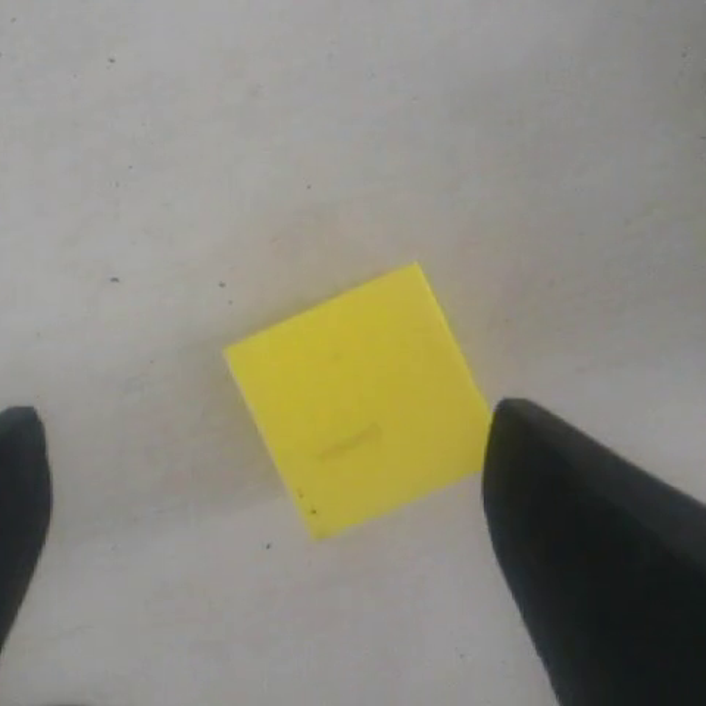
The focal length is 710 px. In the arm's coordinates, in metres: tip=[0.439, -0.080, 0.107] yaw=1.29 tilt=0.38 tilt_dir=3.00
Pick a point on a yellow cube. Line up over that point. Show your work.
Yellow cube: pixel (368, 408)
Where the gripper would land: (266, 428)
Error right in the image ≈ 0.028 m
Error up in the image ≈ 0.007 m
Image right, in the arm's axes = (cos(yaw), sin(yaw)) = (cos(1.29), sin(1.29)) = (0.277, 0.961)
Image up, in the arm's axes = (-sin(yaw), cos(yaw)) = (-0.961, 0.277)
Move = error right × image right + error up × image up = 0.028 × (0.277, 0.961) + 0.007 × (-0.961, 0.277) = (0.001, 0.029) m
Goal = tip + move = (0.439, -0.080) + (0.001, 0.029) = (0.440, -0.051) m
Distance to move = √(0.001² + 0.029²) = 0.029 m
Lined up already (within 0.02 m)? 0.029 ≥ 0.02, so no
